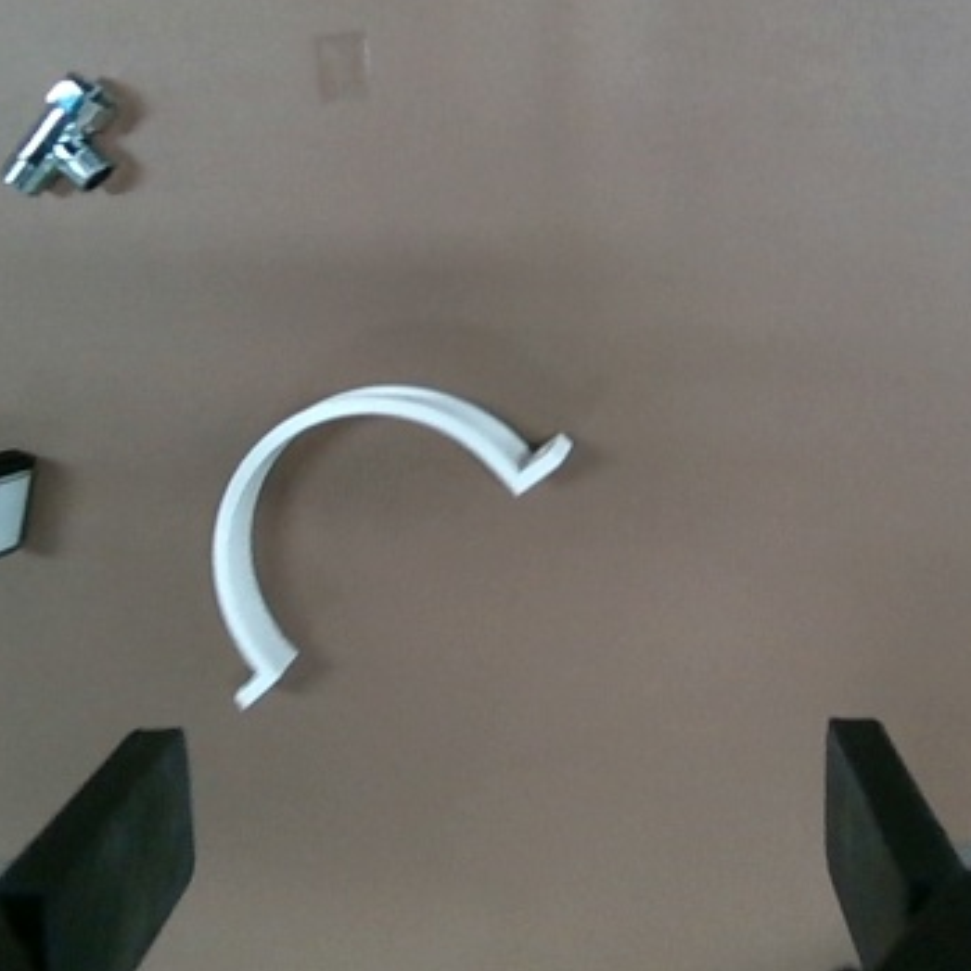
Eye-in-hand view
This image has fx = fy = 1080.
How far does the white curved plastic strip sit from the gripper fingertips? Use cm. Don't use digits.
Thirty-one centimetres.
